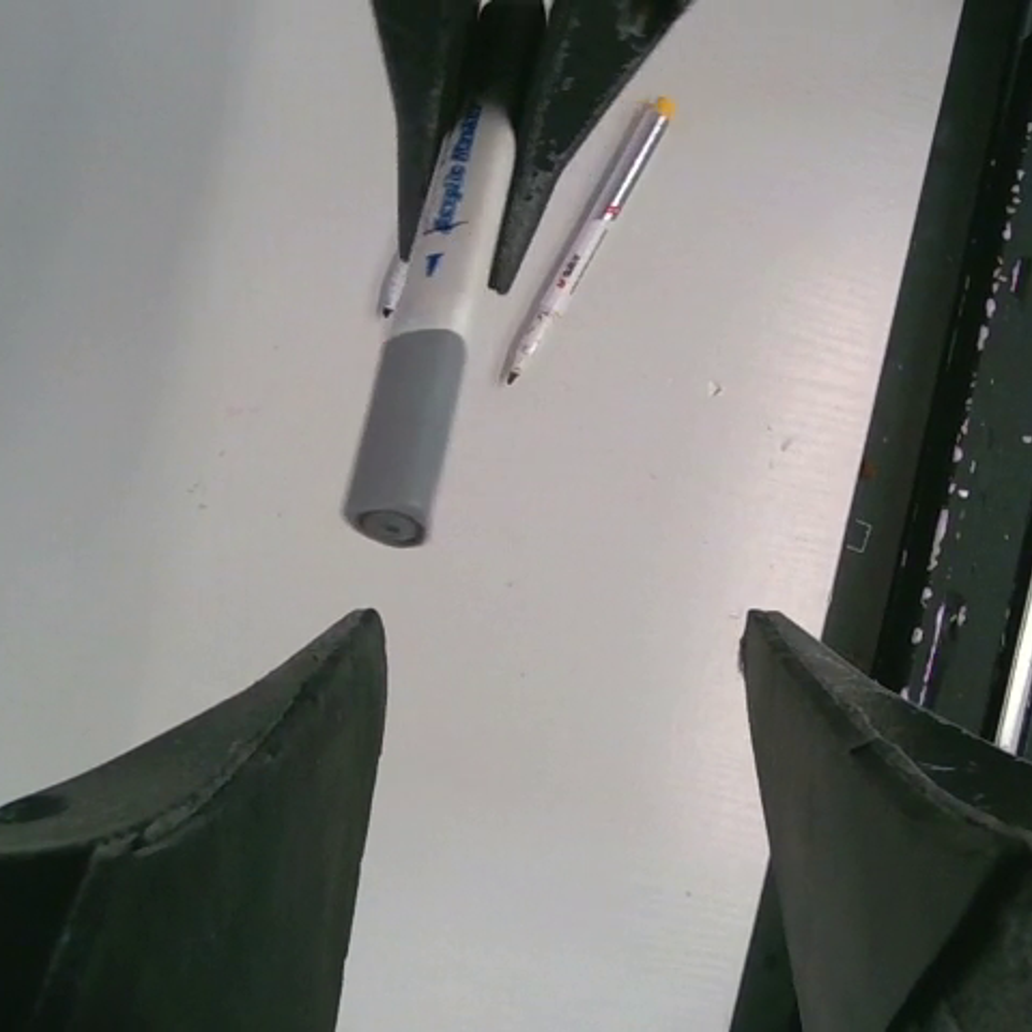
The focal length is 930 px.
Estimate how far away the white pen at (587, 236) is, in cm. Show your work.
Real span ≈ 13.5 cm
Edges: (506, 381), (665, 98)
Span in the image = √((665 − 506)² + (381 − 98)²) = 325 px
Distance from the camera = focal length × real span / span in the image = 930 × 13.5 / 325 = 38.6 cm
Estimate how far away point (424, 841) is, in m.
0.38
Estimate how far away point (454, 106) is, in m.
0.16
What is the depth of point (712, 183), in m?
0.39
